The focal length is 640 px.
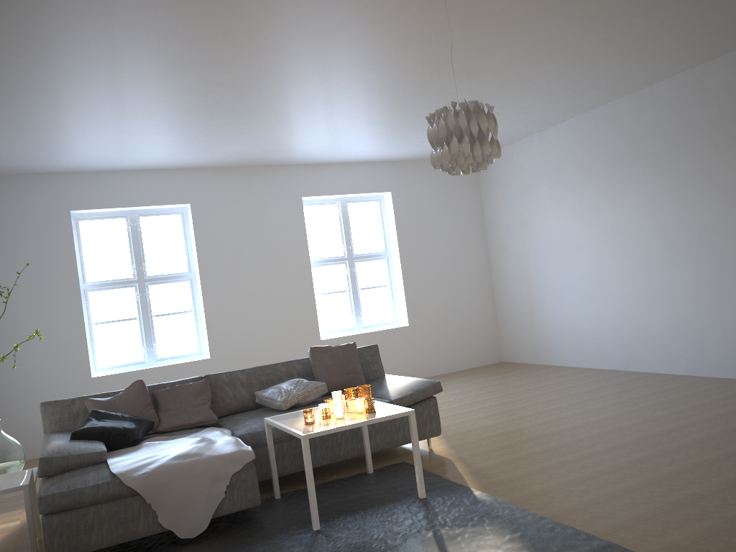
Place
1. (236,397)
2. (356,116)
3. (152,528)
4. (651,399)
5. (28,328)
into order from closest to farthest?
1. (152,528)
2. (236,397)
3. (651,399)
4. (356,116)
5. (28,328)

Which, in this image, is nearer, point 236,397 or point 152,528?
point 152,528

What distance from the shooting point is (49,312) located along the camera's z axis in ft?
20.8

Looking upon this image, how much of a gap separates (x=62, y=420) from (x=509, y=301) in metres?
5.72

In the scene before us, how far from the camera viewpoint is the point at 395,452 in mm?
4671

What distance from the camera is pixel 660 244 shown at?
6196 millimetres

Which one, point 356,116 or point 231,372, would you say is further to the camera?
point 356,116

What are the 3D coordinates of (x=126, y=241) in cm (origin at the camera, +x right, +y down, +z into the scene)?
(-263, -49, 694)

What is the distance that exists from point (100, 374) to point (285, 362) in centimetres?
275

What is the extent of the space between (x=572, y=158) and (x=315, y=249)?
3.18 meters

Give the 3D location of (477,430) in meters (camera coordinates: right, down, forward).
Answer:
(0.86, 1.14, 5.02)

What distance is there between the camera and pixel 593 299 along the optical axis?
705 cm

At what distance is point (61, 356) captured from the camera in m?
6.37

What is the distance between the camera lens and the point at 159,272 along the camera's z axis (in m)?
7.07

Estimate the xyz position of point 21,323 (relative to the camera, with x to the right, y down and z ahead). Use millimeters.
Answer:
(-3393, 362, 6236)

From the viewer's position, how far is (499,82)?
5334 millimetres

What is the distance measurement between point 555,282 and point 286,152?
3.48 metres

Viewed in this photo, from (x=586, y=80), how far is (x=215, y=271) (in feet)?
13.9

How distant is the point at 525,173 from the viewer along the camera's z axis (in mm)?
7828

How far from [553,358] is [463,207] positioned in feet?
7.58

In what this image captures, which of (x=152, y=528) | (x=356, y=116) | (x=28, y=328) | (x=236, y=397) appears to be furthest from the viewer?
(x=28, y=328)

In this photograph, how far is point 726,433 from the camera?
4065mm

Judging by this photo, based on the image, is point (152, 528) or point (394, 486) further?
point (394, 486)
